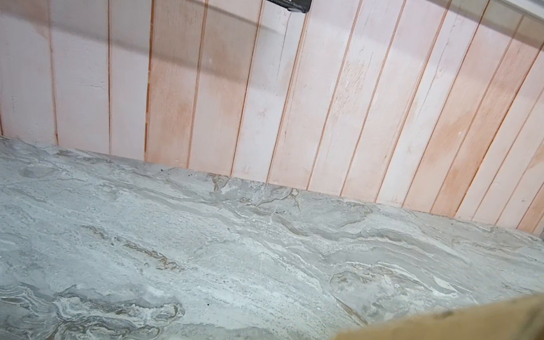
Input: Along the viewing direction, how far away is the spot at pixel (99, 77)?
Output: 511 millimeters.
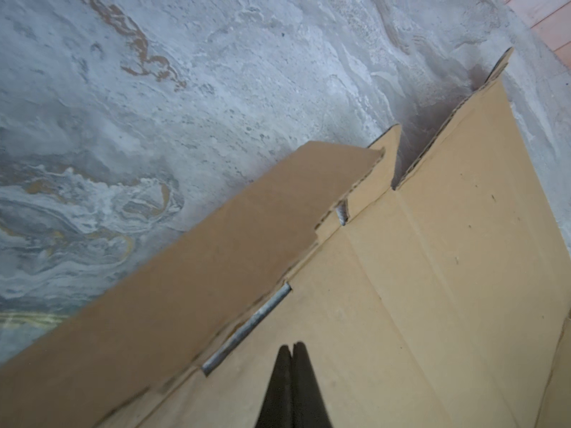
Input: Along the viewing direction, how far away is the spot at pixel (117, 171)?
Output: 111 millimeters.
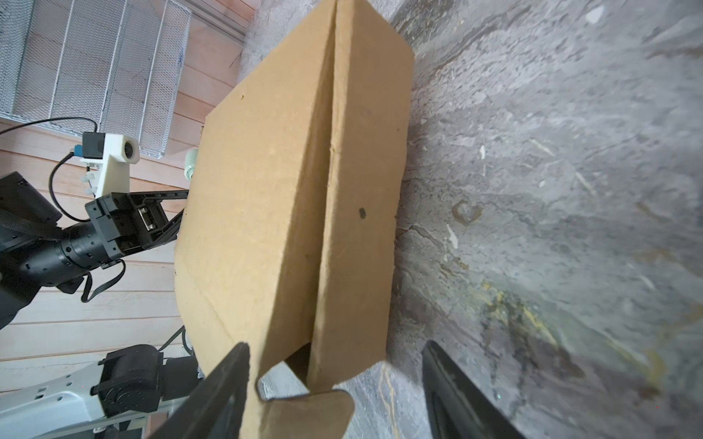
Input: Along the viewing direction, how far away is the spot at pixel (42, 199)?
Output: 278 millimeters.
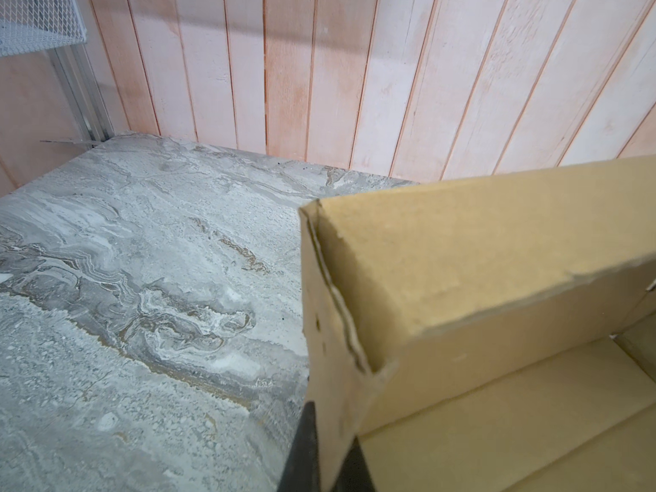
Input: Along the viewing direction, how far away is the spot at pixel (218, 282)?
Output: 265 millimeters.
